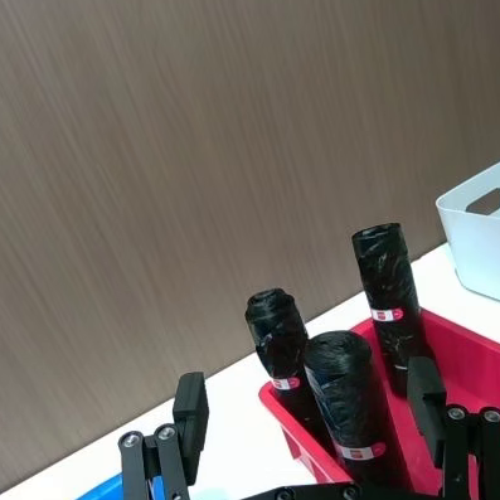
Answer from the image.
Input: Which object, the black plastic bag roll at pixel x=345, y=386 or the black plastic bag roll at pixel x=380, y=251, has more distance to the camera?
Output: the black plastic bag roll at pixel x=380, y=251
